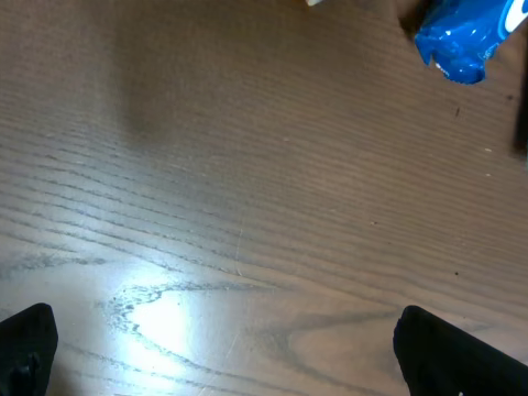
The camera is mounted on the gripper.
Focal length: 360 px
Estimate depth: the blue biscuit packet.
About 18.3 centimeters

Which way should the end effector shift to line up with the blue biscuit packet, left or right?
Right

